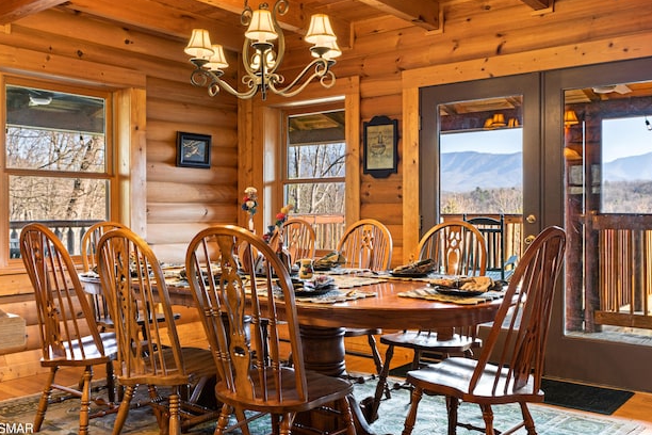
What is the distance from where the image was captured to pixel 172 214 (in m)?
5.35

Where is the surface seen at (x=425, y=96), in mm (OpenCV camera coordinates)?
(721, -875, 4699)

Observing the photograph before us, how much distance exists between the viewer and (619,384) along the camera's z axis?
3833 mm

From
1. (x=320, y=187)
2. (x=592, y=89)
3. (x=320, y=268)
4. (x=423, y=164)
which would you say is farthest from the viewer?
(x=320, y=187)

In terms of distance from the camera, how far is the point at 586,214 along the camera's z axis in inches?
158

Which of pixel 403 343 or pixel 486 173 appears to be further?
pixel 486 173

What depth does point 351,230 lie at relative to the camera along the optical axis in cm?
396

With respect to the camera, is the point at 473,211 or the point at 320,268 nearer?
the point at 320,268

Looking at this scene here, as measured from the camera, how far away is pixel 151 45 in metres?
5.05

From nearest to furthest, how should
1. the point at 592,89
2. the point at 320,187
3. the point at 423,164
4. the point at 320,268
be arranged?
the point at 320,268 → the point at 592,89 → the point at 423,164 → the point at 320,187

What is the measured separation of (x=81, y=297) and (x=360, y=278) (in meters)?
1.23

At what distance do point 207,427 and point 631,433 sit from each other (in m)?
2.02

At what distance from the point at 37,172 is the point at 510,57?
3.30 metres

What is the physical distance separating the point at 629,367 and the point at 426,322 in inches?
89.0

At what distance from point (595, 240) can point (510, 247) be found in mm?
524

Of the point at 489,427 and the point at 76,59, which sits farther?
the point at 76,59

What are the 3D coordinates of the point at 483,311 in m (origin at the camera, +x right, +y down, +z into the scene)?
(0.54, 0.32, 2.23)

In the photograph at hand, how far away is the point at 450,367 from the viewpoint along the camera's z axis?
8.19 feet

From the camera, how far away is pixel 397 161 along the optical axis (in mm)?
4920

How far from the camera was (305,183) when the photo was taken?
5.65 m

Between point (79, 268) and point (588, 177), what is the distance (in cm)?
348

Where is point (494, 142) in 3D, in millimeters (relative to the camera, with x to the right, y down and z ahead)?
(1145, -509, 4396)

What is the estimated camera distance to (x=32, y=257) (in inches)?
112
